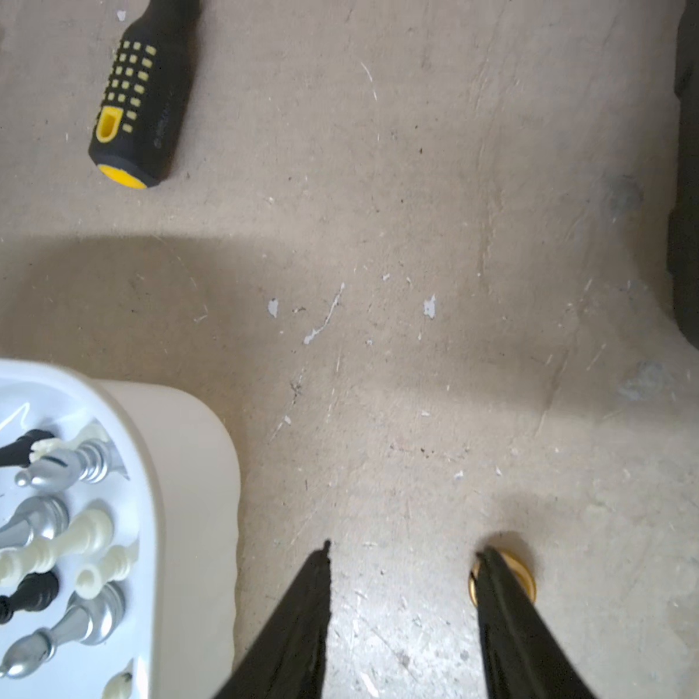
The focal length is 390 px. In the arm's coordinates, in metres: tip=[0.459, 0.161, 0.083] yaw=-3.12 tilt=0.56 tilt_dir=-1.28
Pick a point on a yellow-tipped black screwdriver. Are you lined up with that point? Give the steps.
Yellow-tipped black screwdriver: at (137, 127)
Where the gripper would land: (431, 492)
Offset right in the picture ≈ -0.122 m
Offset up in the picture ≈ 0.142 m
Picture right, in the arm's axes = (cos(yaw), sin(yaw)) = (cos(-3.12), sin(-3.12)) = (-1.000, -0.022)
Picture up, in the arm's axes = (-sin(yaw), cos(yaw)) = (0.022, -1.000)
Move = offset right × picture right + offset up × picture up = -0.122 × (-1.000, -0.022) + 0.142 × (0.022, -1.000) = (0.125, -0.139) m
Target = tip + move = (0.459, 0.161) + (0.125, -0.139) = (0.584, 0.022) m
Distance to move = √(0.125² + (-0.139)²) = 0.187 m
Lined up (within 0.02 m)? 0.187 ≥ 0.02, so no
